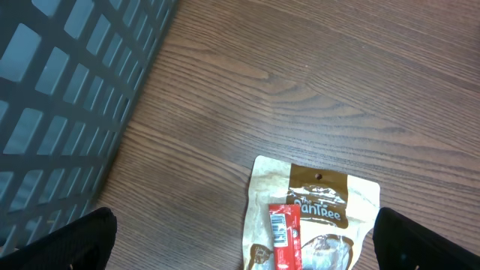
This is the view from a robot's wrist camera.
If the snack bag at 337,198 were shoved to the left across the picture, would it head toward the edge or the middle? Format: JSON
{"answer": "the middle"}

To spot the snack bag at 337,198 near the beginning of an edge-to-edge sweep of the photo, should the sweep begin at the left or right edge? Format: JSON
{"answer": "right"}

